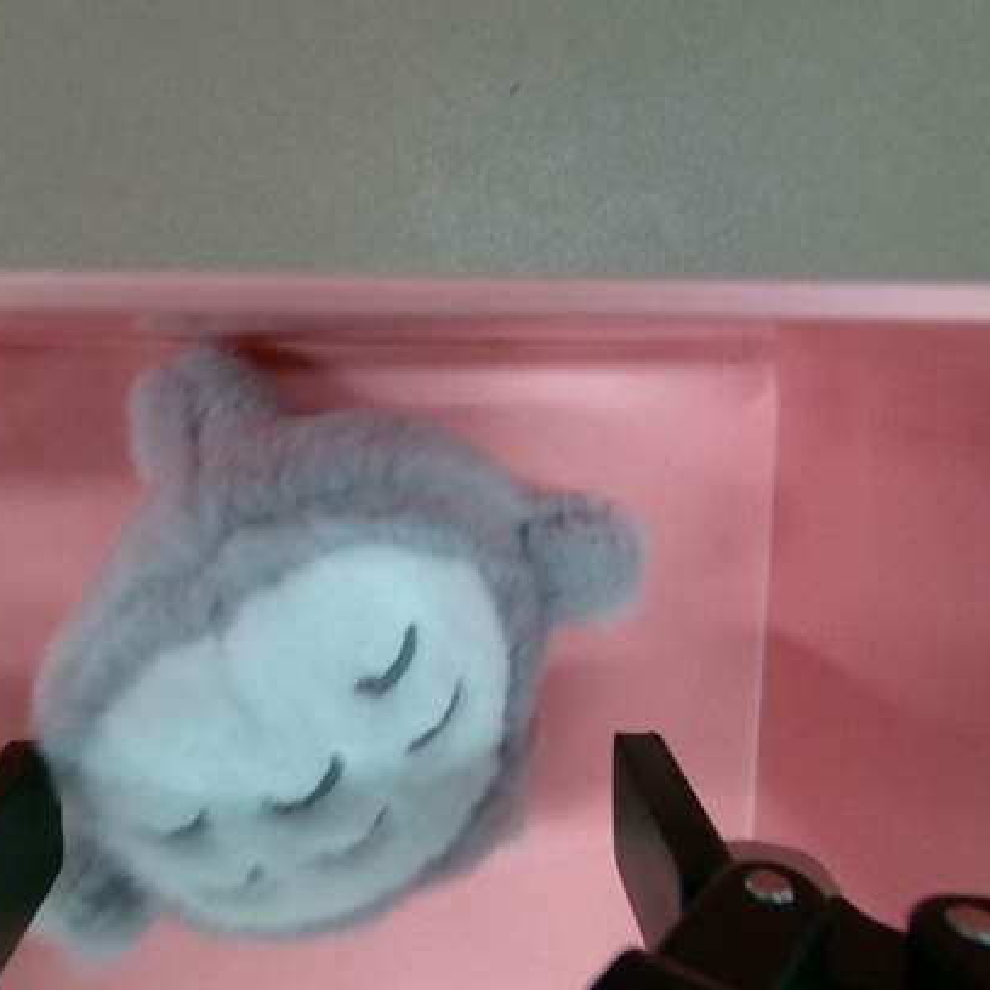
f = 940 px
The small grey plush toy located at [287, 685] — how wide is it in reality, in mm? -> I'd say 75 millimeters.
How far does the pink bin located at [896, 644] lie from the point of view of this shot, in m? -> Somewhere near 0.162 meters.
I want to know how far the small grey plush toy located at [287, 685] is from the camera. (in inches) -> Maybe 5.1 inches.
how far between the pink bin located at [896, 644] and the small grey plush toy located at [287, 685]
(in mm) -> About 107 millimeters, straight-line.
